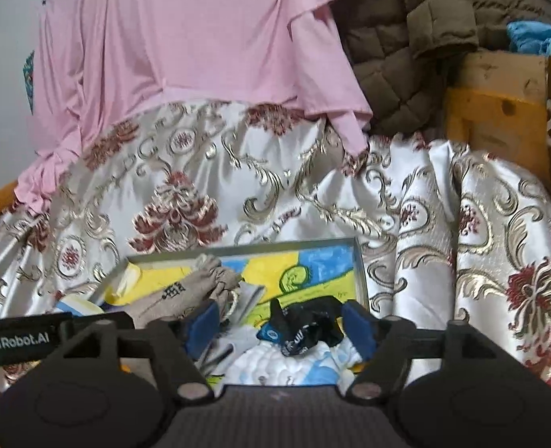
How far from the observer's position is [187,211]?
0.483m

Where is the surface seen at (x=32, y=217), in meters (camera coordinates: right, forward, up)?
(-0.578, 0.526, 0.020)

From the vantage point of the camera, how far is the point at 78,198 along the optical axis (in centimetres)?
48.7

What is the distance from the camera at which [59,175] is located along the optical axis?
679 millimetres

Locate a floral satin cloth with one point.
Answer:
(277, 195)

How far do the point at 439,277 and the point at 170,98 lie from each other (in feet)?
2.193

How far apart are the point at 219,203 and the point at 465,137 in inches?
18.09

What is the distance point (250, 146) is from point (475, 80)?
431 millimetres

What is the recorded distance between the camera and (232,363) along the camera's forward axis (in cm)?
22.5

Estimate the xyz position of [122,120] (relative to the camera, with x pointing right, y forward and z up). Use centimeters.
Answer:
(-38.9, 65.0, 26.4)

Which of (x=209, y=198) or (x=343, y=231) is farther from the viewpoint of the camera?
(x=209, y=198)

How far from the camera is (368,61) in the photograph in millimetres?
551

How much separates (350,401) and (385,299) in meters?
0.253

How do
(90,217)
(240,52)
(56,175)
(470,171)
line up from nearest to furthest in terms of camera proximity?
1. (470,171)
2. (90,217)
3. (56,175)
4. (240,52)

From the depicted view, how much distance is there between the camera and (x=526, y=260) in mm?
191

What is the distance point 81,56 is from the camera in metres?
0.770

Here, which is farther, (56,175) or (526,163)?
(56,175)

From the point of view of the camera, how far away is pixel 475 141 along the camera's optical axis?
0.422 metres
